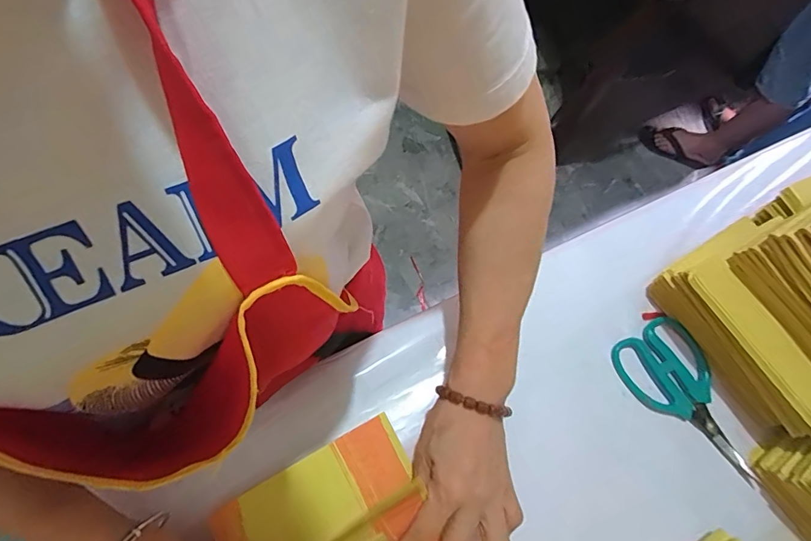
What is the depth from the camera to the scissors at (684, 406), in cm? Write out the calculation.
Edges: (630, 337), (755, 487)
True size across the line of sight ≈ 18.0 cm
Size in pixels = sqrt((755 - 630)^2 + (487 - 337)^2) = 195 px
Focal length ≈ 440 px
Distance = focal length * true size / size in pixels = 440 * 18.0 / 195 = 40.6 cm
